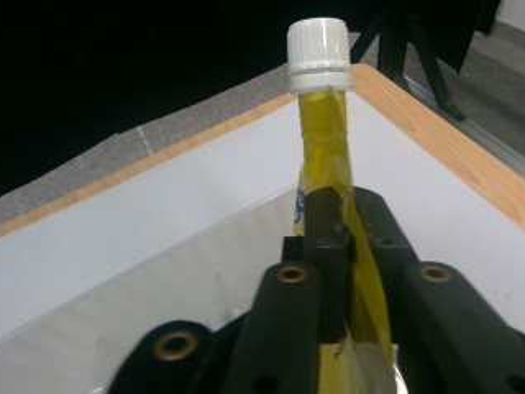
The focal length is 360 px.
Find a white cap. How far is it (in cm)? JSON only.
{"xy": [319, 35], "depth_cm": 9.3}
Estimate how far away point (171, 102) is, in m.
1.204
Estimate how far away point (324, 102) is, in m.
0.096
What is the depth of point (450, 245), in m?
0.292
